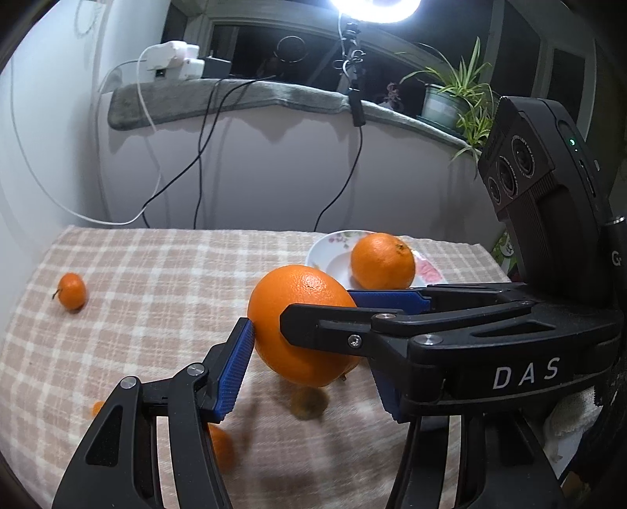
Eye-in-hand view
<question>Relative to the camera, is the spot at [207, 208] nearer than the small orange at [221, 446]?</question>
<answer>no</answer>
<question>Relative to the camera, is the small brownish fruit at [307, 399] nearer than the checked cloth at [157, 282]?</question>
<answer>yes</answer>
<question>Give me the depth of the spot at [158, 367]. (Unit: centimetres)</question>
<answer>That's 15.5 cm.</answer>
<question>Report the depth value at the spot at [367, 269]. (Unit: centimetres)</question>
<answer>It's 24.0 cm away.</answer>
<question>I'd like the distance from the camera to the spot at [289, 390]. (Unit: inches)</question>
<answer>6.7 in.</answer>
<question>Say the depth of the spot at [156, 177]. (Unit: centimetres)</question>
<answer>I'd say 37.3 cm.</answer>
